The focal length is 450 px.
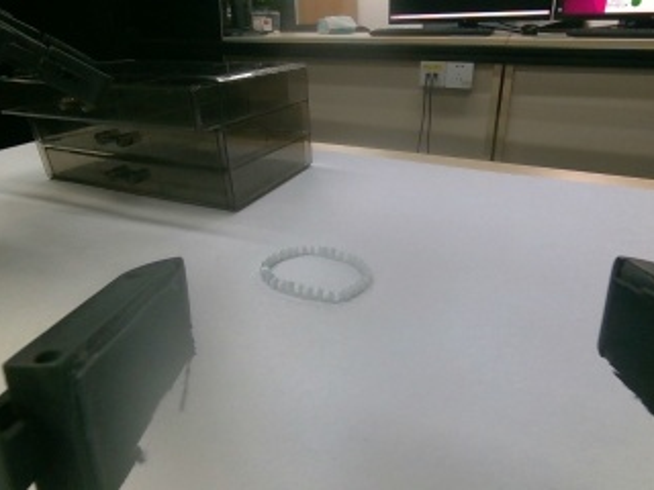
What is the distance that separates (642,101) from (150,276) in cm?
150.3

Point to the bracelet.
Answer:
(317,274)

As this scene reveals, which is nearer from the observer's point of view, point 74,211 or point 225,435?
point 225,435

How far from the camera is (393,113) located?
1532 millimetres

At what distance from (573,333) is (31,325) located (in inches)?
11.10

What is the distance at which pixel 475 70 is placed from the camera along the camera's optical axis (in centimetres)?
135.7

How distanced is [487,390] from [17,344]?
229mm

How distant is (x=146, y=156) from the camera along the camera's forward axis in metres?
0.387

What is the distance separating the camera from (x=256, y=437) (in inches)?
6.80

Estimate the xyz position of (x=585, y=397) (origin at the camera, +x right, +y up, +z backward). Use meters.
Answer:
(0.108, -0.064, -0.179)

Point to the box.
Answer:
[178,123]

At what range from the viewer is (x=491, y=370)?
19.6 centimetres

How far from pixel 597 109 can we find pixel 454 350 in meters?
1.352

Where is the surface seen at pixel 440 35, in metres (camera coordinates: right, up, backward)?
(0.380, 0.700, -1.456)

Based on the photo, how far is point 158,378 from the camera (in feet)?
0.252

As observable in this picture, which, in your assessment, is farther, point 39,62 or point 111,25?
point 111,25

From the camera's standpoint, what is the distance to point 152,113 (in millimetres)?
362

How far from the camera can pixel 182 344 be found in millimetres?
85
